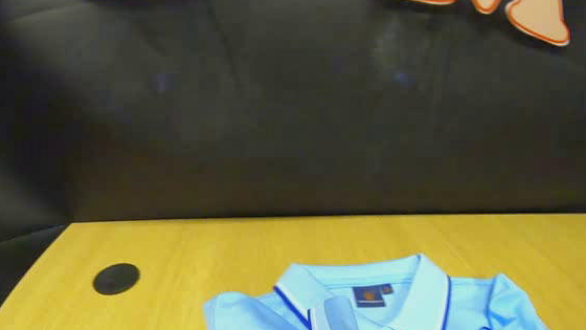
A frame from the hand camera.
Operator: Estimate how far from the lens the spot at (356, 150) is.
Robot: About 15.7 inches
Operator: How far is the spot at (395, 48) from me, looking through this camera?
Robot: About 14.0 inches
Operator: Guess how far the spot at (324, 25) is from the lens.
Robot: About 13.6 inches
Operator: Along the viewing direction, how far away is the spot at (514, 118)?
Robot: About 14.9 inches
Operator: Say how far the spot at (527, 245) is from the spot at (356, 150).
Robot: About 10.1 inches
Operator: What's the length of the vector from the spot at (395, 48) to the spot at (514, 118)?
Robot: About 7.6 inches
